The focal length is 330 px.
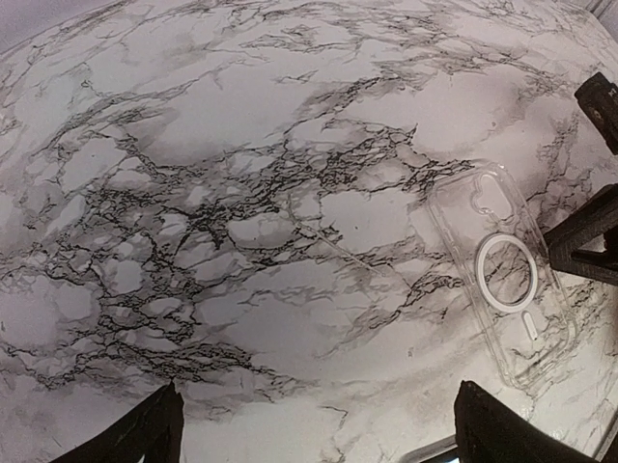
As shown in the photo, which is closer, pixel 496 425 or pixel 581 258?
pixel 496 425

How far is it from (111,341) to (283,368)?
0.11 m

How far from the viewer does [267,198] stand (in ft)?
0.66

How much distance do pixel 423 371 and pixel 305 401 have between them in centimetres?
7.1

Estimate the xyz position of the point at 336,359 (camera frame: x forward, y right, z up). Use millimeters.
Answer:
(175, 12, -68)

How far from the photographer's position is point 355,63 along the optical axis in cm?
24.5

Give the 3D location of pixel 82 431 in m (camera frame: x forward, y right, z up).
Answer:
(0.145, -0.148, -0.123)

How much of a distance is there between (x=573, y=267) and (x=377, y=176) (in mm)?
147

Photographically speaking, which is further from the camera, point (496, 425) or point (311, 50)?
point (311, 50)

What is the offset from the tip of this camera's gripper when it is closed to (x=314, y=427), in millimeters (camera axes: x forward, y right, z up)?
(69, -1, -53)

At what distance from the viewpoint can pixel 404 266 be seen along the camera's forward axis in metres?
0.19

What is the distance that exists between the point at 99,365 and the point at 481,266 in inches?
9.92

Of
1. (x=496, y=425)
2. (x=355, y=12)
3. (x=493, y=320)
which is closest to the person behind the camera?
(x=496, y=425)

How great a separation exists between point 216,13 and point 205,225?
22.6 cm

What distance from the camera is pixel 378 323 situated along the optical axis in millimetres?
183

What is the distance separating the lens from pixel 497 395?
0.17m

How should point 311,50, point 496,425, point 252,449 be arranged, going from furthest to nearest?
point 311,50 > point 252,449 > point 496,425

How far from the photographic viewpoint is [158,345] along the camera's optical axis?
169 mm

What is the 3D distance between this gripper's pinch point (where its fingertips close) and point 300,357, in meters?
0.08

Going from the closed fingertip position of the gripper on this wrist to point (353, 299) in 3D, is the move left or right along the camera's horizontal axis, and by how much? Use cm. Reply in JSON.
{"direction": "right", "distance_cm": 2.2}

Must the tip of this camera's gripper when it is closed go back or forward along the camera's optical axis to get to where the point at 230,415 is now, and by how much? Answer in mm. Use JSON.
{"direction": "forward", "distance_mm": 68}

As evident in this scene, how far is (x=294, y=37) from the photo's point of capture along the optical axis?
25.1 cm

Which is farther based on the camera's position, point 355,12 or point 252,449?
point 355,12

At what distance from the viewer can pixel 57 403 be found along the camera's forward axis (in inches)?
5.84

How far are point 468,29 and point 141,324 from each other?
410mm

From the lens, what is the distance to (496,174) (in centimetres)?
22.3

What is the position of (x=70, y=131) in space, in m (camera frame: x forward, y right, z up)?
(0.208, -0.203, 0.088)
